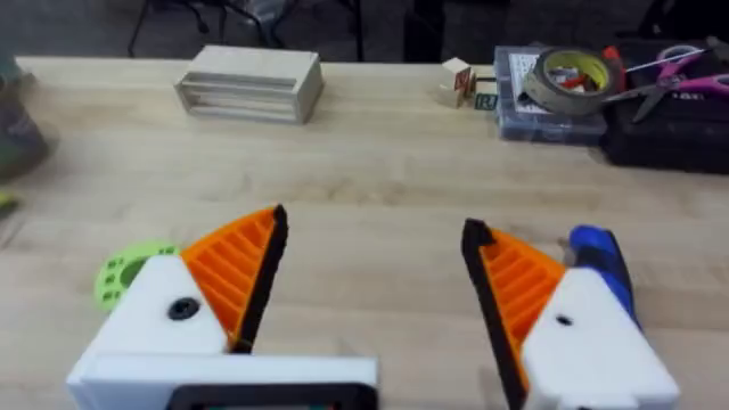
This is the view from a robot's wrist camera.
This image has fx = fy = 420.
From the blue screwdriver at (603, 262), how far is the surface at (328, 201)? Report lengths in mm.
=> About 297mm, straight-line.
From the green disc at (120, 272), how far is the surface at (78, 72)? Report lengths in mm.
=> About 482mm, straight-line.
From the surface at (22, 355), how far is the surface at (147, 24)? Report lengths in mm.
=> About 2875mm, straight-line.
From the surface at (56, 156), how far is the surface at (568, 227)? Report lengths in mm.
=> About 666mm, straight-line.
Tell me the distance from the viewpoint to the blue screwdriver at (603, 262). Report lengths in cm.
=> I'd estimate 39.5cm.
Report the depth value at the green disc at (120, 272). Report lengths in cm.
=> The camera is 42.1cm from the green disc at (120, 272).
